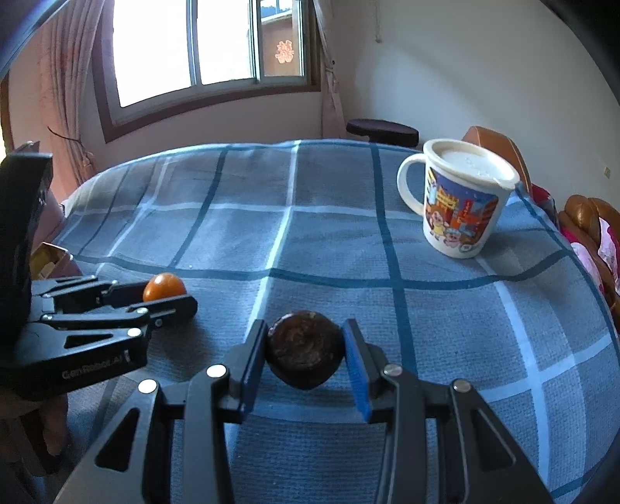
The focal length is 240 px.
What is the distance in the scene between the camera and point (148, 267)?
0.674ft

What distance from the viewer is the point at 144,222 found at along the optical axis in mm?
257

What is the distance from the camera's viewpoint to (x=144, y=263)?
20.9 cm

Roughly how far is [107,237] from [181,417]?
31.8 cm

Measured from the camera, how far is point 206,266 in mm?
204

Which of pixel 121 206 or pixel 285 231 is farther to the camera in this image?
pixel 121 206

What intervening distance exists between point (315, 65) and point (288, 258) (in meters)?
2.31

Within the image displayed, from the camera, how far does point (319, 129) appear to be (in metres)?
2.08

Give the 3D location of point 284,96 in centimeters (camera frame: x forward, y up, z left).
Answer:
(155.2, 135.1, 14.5)

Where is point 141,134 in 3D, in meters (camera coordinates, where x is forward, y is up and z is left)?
(0.879, 0.679, 0.836)

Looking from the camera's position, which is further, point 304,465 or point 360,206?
point 360,206

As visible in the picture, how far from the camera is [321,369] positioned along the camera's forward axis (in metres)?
0.10

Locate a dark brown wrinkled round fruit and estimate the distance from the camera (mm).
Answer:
(305,355), 103 mm

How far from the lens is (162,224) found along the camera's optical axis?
254mm

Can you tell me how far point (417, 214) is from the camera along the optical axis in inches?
9.89

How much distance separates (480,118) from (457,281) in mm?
2233

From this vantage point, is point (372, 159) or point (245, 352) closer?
point (245, 352)

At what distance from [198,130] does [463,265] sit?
1.48m
